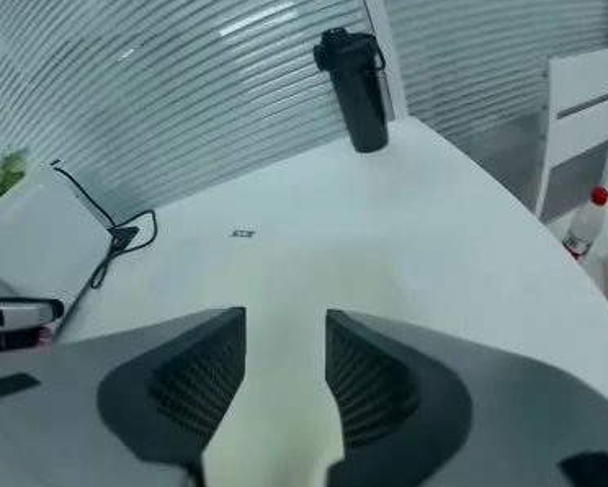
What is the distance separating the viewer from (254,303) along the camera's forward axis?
0.289m

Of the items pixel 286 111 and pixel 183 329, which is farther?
pixel 286 111

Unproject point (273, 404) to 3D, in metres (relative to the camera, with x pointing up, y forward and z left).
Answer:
(-0.144, 0.208, 0.025)

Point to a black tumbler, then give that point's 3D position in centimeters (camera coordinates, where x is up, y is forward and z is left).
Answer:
(355,92), at (23.0, 33.2, -8.3)

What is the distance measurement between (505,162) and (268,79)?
2.231 ft

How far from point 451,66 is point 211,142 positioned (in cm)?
55.1

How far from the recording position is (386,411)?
7.6cm

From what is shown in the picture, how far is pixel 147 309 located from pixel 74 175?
50.4cm

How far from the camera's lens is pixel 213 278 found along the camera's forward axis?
1.119 ft

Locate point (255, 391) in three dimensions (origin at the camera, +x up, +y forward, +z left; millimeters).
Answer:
(-140, 220, 43)

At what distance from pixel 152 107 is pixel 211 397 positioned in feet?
1.818

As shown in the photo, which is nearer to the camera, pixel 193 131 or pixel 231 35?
pixel 231 35

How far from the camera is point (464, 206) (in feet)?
0.886

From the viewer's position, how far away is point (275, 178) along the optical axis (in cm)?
45.8

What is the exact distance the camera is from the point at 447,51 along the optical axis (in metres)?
0.371

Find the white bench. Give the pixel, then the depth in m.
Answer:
(468, 219), 0.257 m

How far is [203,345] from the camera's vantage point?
0.079 meters

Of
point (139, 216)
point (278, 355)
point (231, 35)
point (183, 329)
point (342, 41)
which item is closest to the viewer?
point (183, 329)

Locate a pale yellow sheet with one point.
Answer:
[254,458]

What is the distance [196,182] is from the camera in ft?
1.804
